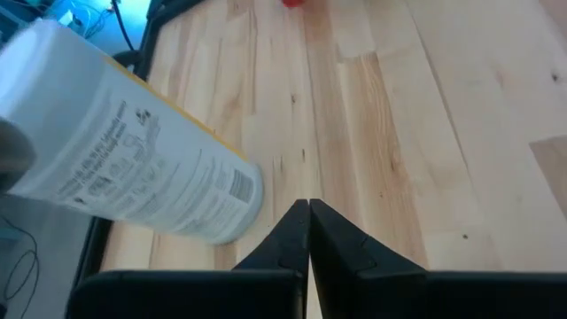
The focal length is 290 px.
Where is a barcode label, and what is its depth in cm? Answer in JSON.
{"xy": [243, 185], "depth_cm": 26.8}
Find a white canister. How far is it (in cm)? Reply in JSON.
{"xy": [135, 165], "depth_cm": 18.0}
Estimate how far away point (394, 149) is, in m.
0.257
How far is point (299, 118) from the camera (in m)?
0.325
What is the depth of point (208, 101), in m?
0.421
